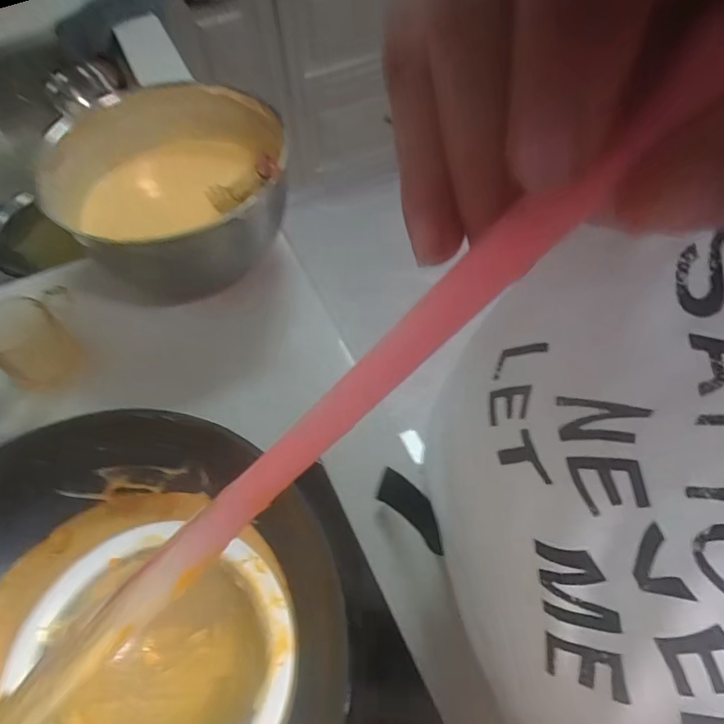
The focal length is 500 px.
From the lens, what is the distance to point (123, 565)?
0.892 ft

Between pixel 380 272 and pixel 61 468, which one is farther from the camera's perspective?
pixel 380 272

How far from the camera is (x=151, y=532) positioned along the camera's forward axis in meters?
0.274

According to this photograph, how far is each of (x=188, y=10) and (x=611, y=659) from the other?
4.576ft

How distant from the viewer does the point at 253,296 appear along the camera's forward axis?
2.015 feet

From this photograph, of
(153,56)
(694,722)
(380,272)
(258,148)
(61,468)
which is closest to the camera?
(694,722)

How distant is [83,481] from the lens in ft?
1.331

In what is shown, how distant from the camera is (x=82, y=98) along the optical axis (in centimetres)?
101.8

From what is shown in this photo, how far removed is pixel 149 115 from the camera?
57.7 centimetres

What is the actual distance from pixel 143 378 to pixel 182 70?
2.255 ft

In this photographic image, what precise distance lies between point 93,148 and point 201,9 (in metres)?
0.778

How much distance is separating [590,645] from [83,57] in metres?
1.331

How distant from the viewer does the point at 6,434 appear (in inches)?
20.66

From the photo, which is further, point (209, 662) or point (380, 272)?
point (380, 272)

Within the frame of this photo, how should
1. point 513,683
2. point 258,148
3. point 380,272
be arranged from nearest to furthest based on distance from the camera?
1. point 513,683
2. point 380,272
3. point 258,148

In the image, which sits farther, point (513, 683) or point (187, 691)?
point (187, 691)

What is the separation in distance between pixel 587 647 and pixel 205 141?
63.3 cm

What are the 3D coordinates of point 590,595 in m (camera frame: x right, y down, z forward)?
(0.092, 0.094, 0.201)

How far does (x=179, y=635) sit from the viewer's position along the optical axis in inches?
11.33

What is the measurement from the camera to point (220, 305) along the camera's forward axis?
0.616m

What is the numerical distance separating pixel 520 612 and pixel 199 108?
2.004 ft

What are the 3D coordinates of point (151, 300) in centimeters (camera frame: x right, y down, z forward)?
(-25.5, -7.5, 60.3)

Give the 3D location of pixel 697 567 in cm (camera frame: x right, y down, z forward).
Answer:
(11.6, 7.1, 17.3)
